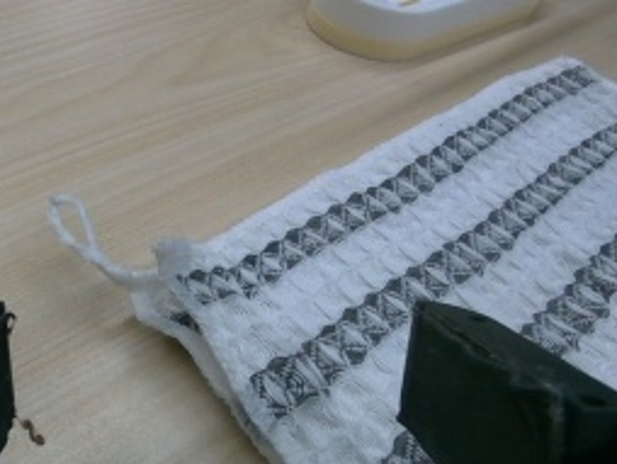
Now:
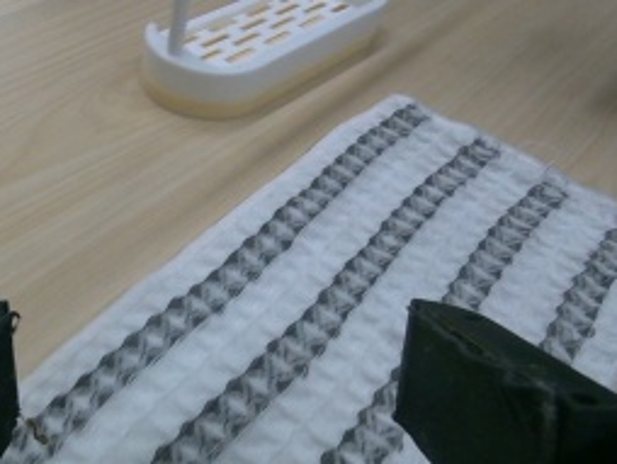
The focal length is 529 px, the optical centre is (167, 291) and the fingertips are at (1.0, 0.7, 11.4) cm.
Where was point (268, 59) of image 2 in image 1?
[439, 5]
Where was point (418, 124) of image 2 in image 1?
[588, 85]
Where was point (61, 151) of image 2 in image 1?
[234, 66]
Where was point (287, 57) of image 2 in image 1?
[459, 5]
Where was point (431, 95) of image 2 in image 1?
[601, 63]
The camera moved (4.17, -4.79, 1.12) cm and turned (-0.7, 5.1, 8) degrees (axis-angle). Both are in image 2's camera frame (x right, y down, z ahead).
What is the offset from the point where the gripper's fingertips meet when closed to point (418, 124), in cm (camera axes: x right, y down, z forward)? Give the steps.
Same point in image 1: (588, 85)
Lens distortion: small
With the camera's turn undone = (588, 85) rotated by (0.7, -5.1, -8) degrees = (488, 40)
Disparity in y = 40 - 124 = -84 px
Pixels from centre = 40 - 291 = -251 px
Depth = (focal length * move down - pixels from centre * move ahead) / disparity = (529 * (-4.79) - (-251) * 1.12) / (-84) = (-2533.91 - (-281.12)) / (-84) = -2252.79 / (-84) = 26.8 cm
Right of the camera: about 12.8 cm
Down from the camera: about -8.6 cm
From the fingertips = (right, down, depth) - fingertips = (12.8, -8.6, 26.8) - (1.0, 0.7, 11.4) = (11.8, -9.3, 15.4) cm
Between the fingers? no
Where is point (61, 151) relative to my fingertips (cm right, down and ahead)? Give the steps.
Same point in image 1: (234, 66)
Lens distortion: small
With the camera's turn undone = (234, 66) rotated by (0.7, -5.1, -8) degrees = (155, 56)
Disparity in y = 56 - 151 = -95 px
Pixels from centre = 56 - 291 = -235 px
Depth = (focal length * move down - pixels from centre * move ahead) / disparity = (529 * (-4.79) - (-235) * 1.12) / (-95) = (-2533.91 - (-263.2)) / (-95) = -2270.71 / (-95) = 23.9 cm
Right of the camera = (x - centre x) * depth / focal length = (61 - 167) * 23.9 / 529 = -4.8 cm
Down from the camera = (y - centre y) * depth / focal length = (151 - 291) * 23.9 / 529 = -6.3 cm
From the fingertips = (right, down, depth) - fingertips = (-4.8, -6.3, 23.9) - (1.0, 0.7, 11.4) = (-5.8, -7.0, 12.5) cm
Between the fingers? no
